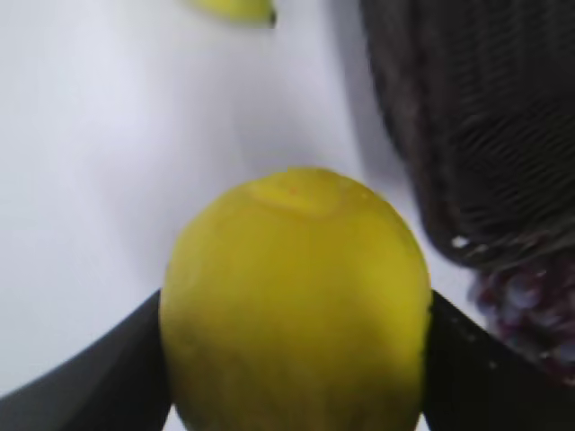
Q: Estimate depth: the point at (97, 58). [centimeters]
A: 23.6 cm
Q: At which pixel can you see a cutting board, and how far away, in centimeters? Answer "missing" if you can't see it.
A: missing
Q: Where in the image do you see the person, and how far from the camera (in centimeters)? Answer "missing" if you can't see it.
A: missing
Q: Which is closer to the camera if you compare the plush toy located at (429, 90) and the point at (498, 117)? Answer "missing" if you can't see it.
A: missing
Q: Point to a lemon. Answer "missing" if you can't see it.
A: (296, 306)
